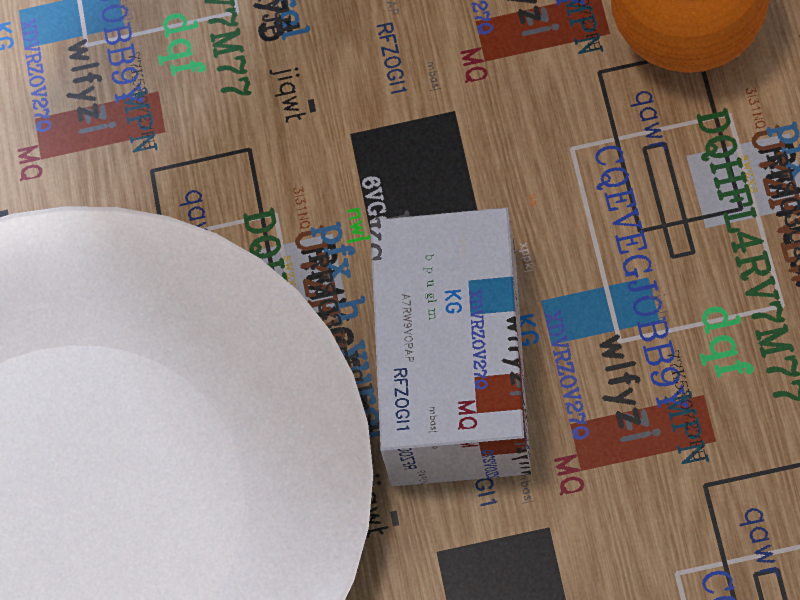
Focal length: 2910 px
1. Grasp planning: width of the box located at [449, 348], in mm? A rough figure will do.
57 millimetres
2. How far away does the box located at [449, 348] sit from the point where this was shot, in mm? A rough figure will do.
1149 millimetres
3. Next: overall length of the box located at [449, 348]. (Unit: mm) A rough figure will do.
108 millimetres
